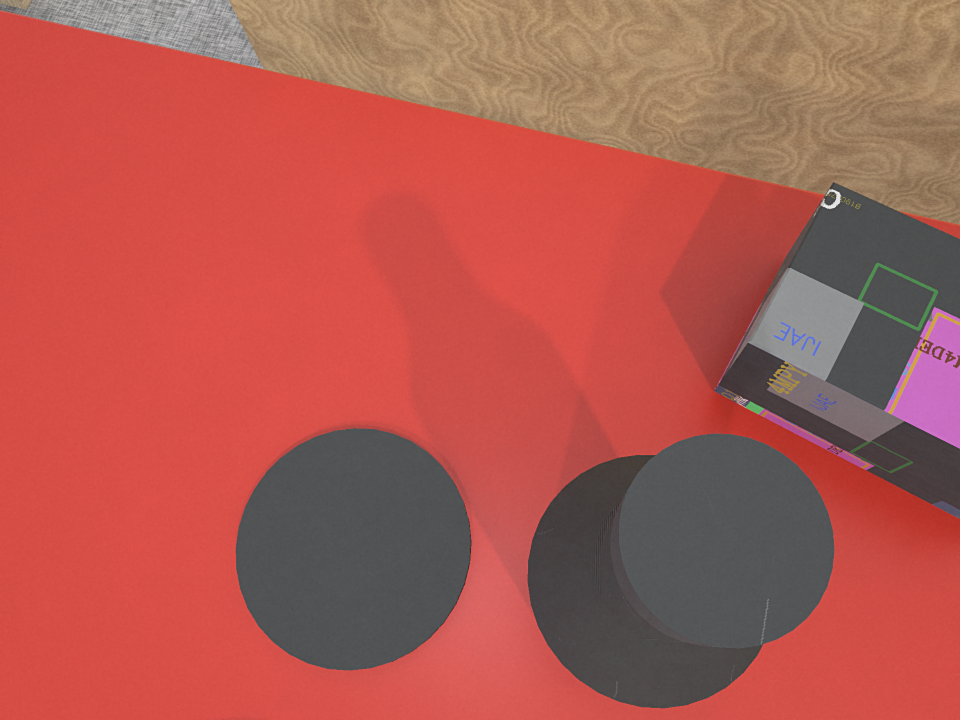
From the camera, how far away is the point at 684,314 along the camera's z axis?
0.38 meters

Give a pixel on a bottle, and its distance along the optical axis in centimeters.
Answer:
[681,566], 12.3 centimeters

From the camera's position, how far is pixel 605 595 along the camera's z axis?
0.543ft

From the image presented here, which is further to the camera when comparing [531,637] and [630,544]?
[531,637]

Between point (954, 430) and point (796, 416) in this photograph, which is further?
point (796, 416)

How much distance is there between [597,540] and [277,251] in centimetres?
26.9

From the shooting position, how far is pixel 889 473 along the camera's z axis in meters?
0.34

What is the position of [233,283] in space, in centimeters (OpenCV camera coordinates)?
(-11.2, -3.5, 39.6)

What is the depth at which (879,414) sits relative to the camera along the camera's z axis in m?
0.30

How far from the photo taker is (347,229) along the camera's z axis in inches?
15.74

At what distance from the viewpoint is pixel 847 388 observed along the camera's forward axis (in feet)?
0.96

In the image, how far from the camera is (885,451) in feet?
1.05

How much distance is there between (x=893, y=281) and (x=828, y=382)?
0.04 m

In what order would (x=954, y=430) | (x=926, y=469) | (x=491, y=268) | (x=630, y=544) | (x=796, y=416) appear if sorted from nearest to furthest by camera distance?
(x=630, y=544) → (x=954, y=430) → (x=926, y=469) → (x=796, y=416) → (x=491, y=268)

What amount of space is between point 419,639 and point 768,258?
0.22 metres

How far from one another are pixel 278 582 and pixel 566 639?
18.5 centimetres

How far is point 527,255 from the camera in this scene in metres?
0.39

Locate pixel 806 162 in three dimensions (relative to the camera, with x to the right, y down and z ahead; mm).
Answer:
(328, -199, 876)
